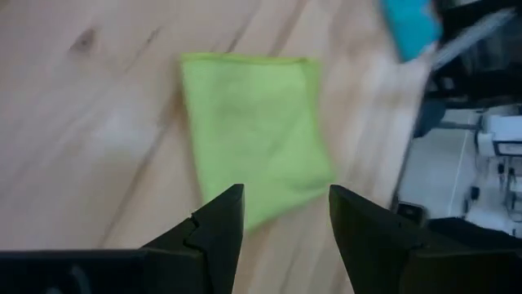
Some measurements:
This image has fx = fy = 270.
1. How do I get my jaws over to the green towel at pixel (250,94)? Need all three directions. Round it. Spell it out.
Left by one inch, then up by one inch, then forward by six inches.
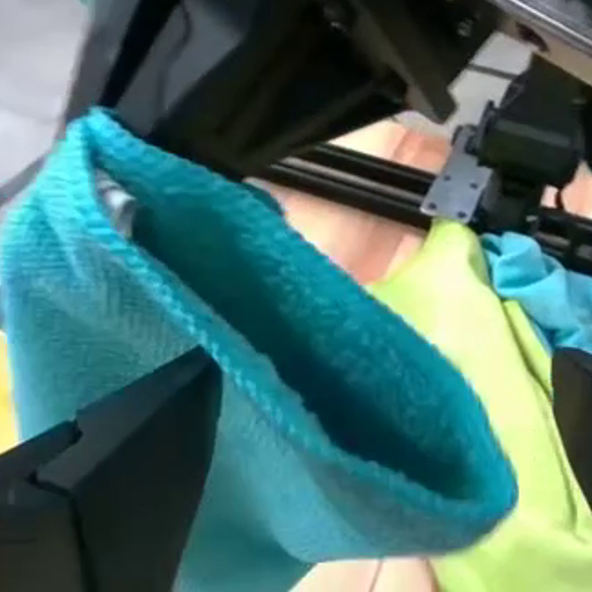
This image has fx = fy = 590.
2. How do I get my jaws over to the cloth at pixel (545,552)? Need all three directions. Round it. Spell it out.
Right by five inches, then down by ten inches, then forward by eight inches.
